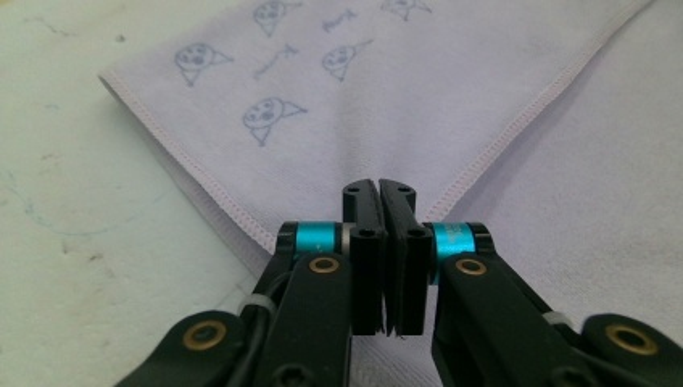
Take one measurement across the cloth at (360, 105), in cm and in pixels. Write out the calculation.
True size ≈ 25.2 cm
Opposite edges: (166, 159), (609, 38)
Apparent size = √((609 - 166)² + (159 - 38)²) = 459 px
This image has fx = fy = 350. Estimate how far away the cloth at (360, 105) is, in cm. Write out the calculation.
Distance from the camera = focal length × true size / apparent size = 350 × 25.2 / 459 = 19.2 cm
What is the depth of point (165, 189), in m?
0.157
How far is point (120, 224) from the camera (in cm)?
14.9
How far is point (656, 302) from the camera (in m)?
0.129
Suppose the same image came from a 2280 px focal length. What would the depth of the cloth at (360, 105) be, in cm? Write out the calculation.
Distance from the camera = focal length × true size / apparent size = 2280 × 25.2 / 459 = 125.2 cm
